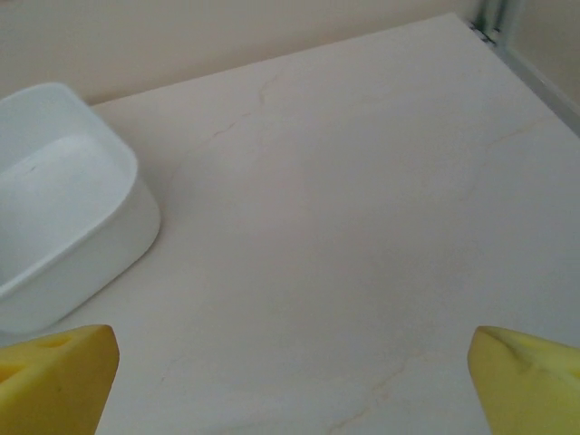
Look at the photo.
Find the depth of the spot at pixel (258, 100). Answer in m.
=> From the viewpoint of this photo, the spot at pixel (258, 100) is 0.383 metres away.
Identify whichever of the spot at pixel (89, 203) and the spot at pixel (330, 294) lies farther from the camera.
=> Looking at the spot at pixel (89, 203) and the spot at pixel (330, 294), the one further back is the spot at pixel (89, 203).
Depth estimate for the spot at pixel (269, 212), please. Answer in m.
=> The camera's distance to the spot at pixel (269, 212) comes out to 0.288 metres.
